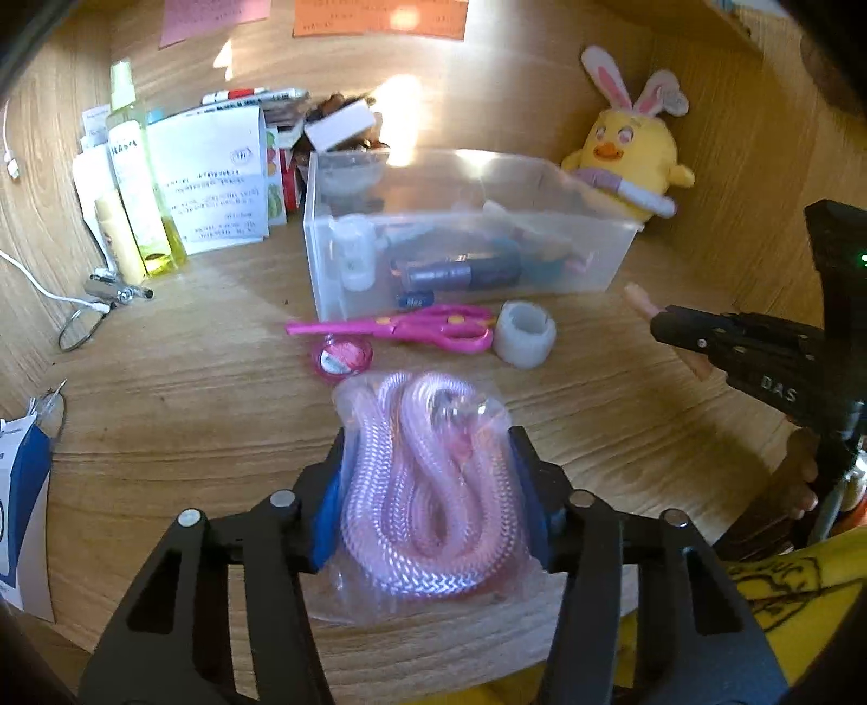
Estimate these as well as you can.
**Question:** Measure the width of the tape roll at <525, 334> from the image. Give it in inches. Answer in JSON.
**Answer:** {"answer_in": 1.4}

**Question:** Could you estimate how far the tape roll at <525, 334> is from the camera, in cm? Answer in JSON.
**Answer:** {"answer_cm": 18.8}

